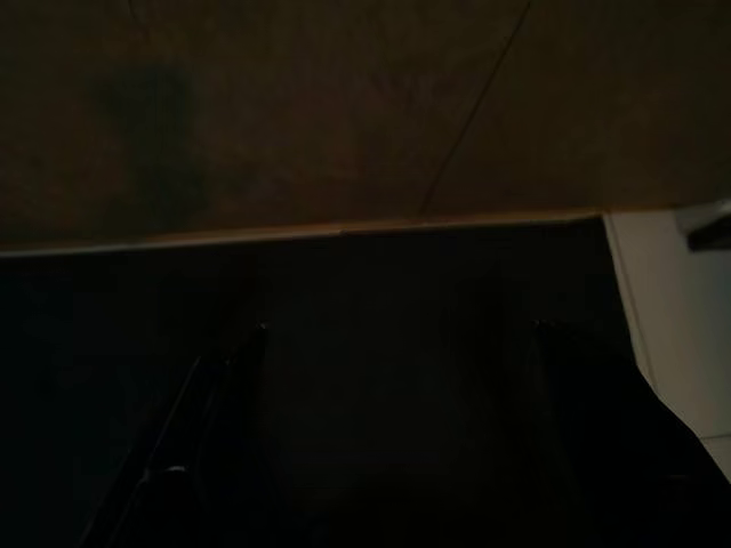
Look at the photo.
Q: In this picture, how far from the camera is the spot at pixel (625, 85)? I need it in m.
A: Around 0.445m.
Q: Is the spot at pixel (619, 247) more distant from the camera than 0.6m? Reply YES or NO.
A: YES.
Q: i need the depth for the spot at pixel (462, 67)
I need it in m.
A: Around 0.401m.
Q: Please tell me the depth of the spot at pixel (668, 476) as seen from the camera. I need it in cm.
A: Around 6.7cm.
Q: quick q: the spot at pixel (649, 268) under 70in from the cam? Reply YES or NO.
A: YES.
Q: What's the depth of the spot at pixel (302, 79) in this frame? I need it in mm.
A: Around 396mm.
